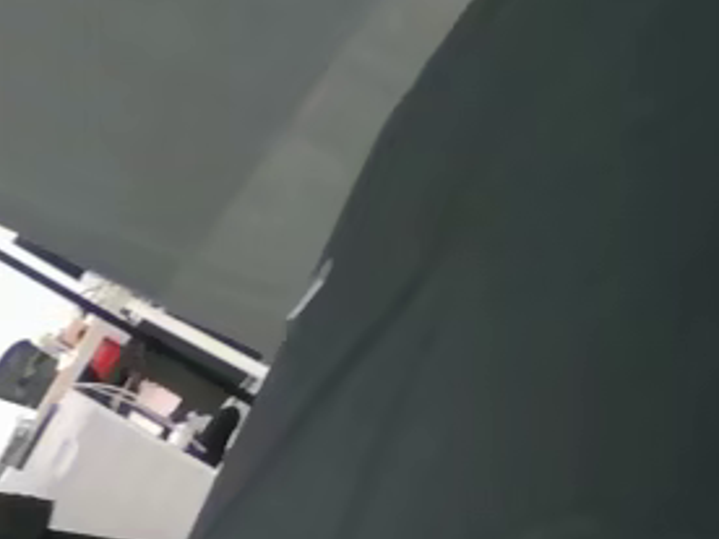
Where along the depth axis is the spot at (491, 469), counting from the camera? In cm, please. 36.1 cm
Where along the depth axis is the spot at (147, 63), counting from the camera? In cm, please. 167.0 cm
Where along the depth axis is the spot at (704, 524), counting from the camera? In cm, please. 24.5 cm
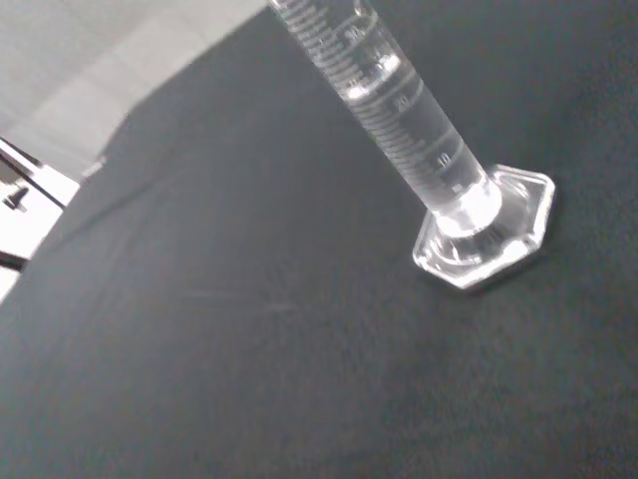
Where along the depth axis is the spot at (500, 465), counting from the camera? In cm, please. 18.2 cm
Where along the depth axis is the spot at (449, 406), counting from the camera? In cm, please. 20.7 cm
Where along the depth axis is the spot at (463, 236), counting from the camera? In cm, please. 23.9 cm
